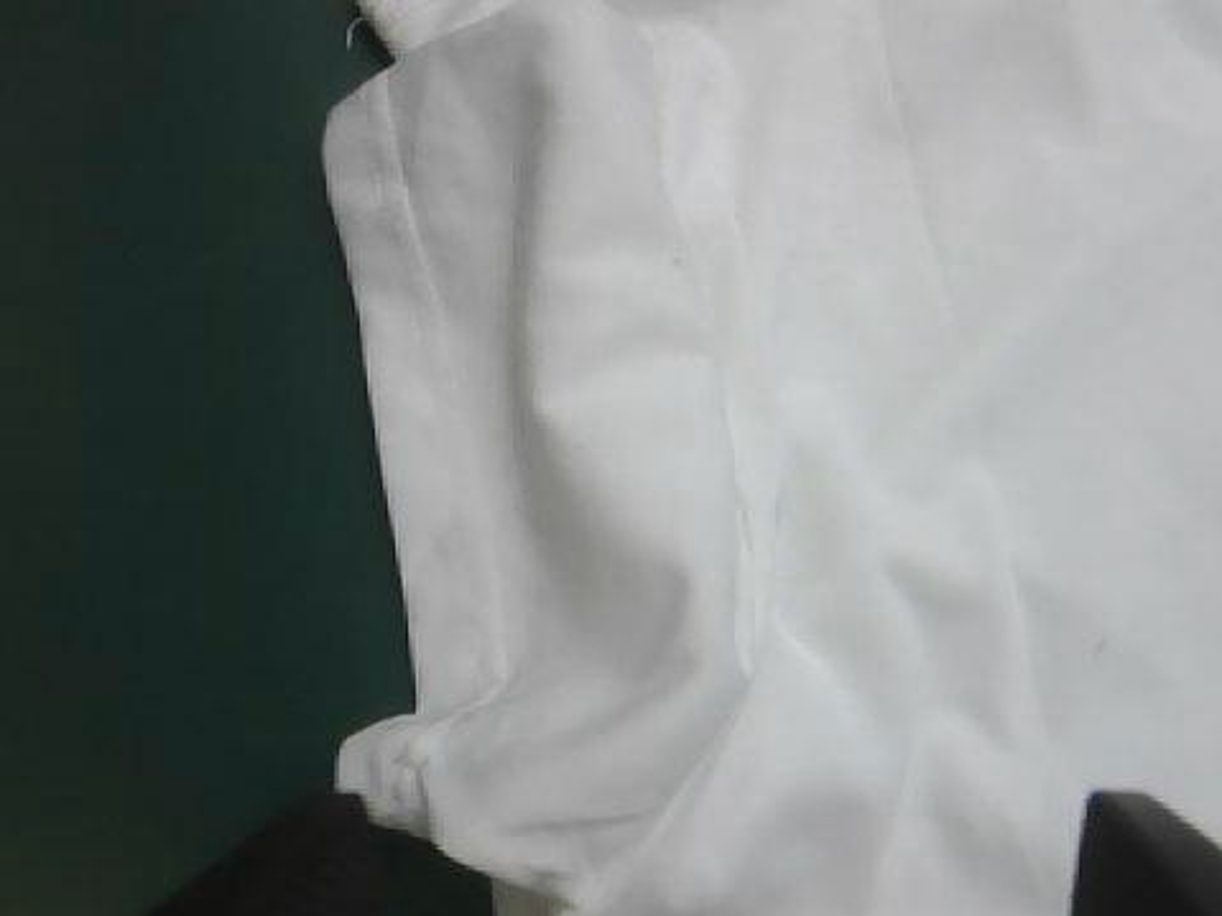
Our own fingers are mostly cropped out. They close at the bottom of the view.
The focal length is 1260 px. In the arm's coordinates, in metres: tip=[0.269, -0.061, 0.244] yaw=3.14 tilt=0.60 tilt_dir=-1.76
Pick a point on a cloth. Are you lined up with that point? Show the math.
Cloth: pixel (942, 419)
Spot straight below the gripper: (657, 865)
Error right in the picture ≈ 0.072 m
Error up in the picture ≈ 0.101 m
Picture right, in the arm's axes = (cos(yaw), sin(yaw)) = (cos(3.14), sin(3.14)) = (-1.000, 0.002)
Picture up, in the arm's axes = (-sin(yaw), cos(yaw)) = (-0.002, -1.000)
Move = error right × picture right + error up × picture up = 0.072 × (-1.000, 0.002) + 0.101 × (-0.002, -1.000) = (-0.072, -0.101) m
Target = tip + move = (0.269, -0.061) + (-0.072, -0.101) = (0.197, -0.162) m
Length of the move = √((-0.072)² + (-0.101)²) = 0.124 m
Lined up (within 0.02 m)? 0.124 ≥ 0.02, so no
